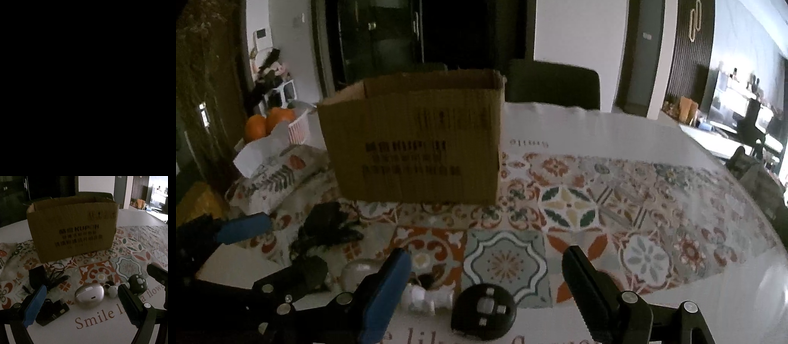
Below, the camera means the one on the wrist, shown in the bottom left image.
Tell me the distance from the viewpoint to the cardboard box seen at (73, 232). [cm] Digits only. 23.5
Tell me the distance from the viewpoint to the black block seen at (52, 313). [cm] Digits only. 15.6
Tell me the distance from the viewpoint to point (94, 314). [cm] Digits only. 18.1
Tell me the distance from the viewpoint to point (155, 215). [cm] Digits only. 229.2
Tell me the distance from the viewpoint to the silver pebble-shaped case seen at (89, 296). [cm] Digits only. 18.1
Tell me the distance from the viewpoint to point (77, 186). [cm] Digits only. 111.2
